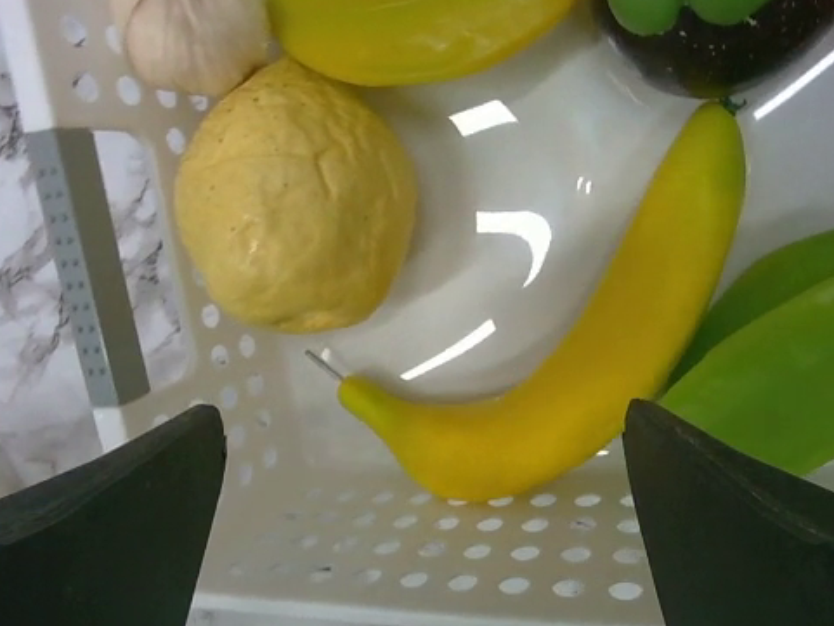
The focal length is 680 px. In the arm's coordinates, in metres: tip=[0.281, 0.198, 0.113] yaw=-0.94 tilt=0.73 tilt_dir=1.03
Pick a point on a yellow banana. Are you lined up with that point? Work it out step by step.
Yellow banana: pixel (493, 448)
Spot straight below the gripper: (523, 332)
Error right in the picture ≈ -0.003 m
Error up in the picture ≈ -0.031 m
Picture right, in the arm's axes = (cos(yaw), sin(yaw)) = (cos(-0.94), sin(-0.94)) = (0.590, -0.808)
Picture up, in the arm's axes = (-sin(yaw), cos(yaw)) = (0.808, 0.590)
Move = error right × picture right + error up × picture up = -0.003 × (0.590, -0.808) + (-0.031) × (0.808, 0.590) = (-0.027, -0.016) m
Target = tip + move = (0.281, 0.198) + (-0.027, -0.016) = (0.254, 0.182) m
Distance to move = √((-0.027)² + (-0.016)²) = 0.031 m
Lined up (within 0.02 m)? 0.031 ≥ 0.02, so no
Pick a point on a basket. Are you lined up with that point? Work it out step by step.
Basket: pixel (540, 149)
Spot straight below the gripper: (523, 332)
Error right in the picture ≈ 0.005 m
Error up in the picture ≈ 0.062 m
Picture right, in the arm's axes = (cos(yaw), sin(yaw)) = (cos(-0.94), sin(-0.94)) = (0.590, -0.808)
Picture up, in the arm's axes = (-sin(yaw), cos(yaw)) = (0.808, 0.590)
Move = error right × picture right + error up × picture up = 0.005 × (0.590, -0.808) + 0.062 × (0.808, 0.590) = (0.053, 0.033) m
Target = tip + move = (0.281, 0.198) + (0.053, 0.033) = (0.334, 0.231) m
Distance to move = √(0.053² + 0.033²) = 0.062 m
Lined up (within 0.02 m)? 0.062 ≥ 0.02, so no
